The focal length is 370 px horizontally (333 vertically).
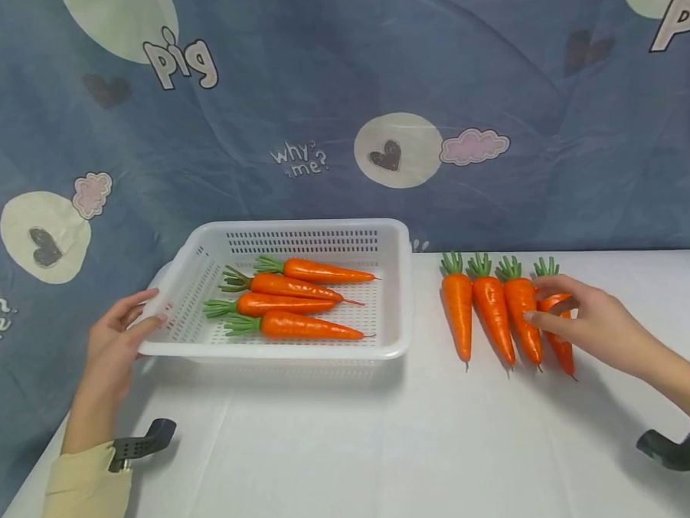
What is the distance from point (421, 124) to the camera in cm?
48.9

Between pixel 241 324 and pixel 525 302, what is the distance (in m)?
0.408

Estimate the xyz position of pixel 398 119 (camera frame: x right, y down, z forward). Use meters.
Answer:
(0.070, -0.203, 0.486)

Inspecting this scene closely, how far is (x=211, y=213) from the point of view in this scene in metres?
0.670

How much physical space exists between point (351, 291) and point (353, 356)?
158mm

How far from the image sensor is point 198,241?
23.00 inches

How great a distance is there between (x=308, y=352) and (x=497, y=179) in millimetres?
392

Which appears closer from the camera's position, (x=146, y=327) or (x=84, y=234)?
(x=146, y=327)

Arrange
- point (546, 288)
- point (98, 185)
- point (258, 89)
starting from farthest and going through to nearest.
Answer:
point (98, 185)
point (258, 89)
point (546, 288)

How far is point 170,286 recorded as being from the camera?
1.703 ft

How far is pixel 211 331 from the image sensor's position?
56.8cm

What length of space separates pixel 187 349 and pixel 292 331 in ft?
0.448

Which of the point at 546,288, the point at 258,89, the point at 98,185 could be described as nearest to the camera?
the point at 546,288

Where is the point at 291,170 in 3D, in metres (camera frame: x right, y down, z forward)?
(-0.083, -0.154, 0.580)

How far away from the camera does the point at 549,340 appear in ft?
1.609

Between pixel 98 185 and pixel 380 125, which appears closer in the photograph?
pixel 380 125

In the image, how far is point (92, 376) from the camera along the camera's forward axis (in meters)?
0.398

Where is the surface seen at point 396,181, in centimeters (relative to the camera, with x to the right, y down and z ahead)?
(7.8, -13.0, 56.5)

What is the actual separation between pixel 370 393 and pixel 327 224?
0.295 meters

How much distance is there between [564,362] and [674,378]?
159mm

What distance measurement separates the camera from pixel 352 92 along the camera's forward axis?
0.470 metres

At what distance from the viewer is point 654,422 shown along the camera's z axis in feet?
1.370
